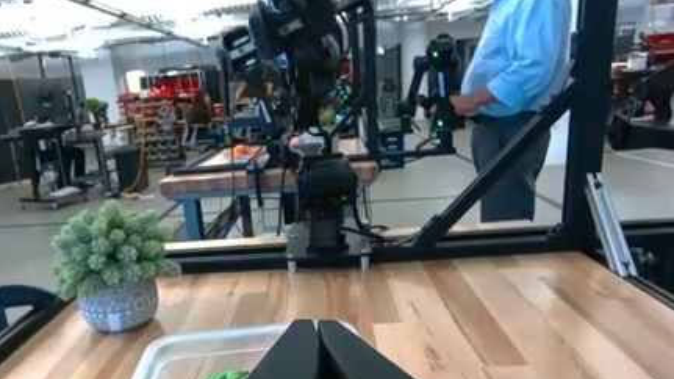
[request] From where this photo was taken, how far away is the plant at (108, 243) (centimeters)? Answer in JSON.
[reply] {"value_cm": 57.2}
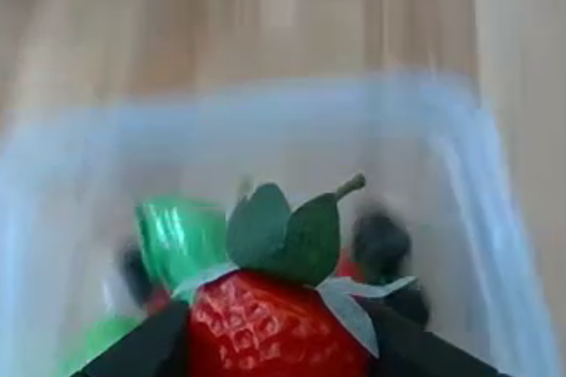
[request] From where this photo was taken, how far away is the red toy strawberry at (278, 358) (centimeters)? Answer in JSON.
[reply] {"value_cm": 8.7}
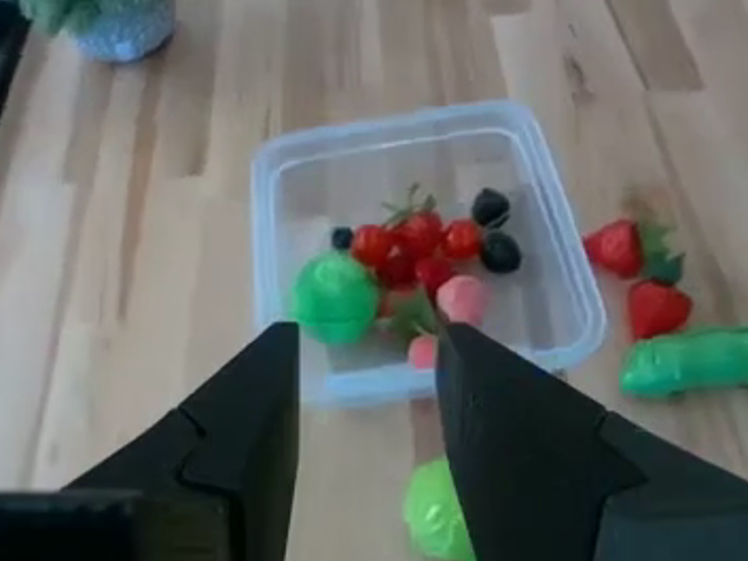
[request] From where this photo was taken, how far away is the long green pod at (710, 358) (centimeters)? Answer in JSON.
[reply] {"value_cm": 35.1}
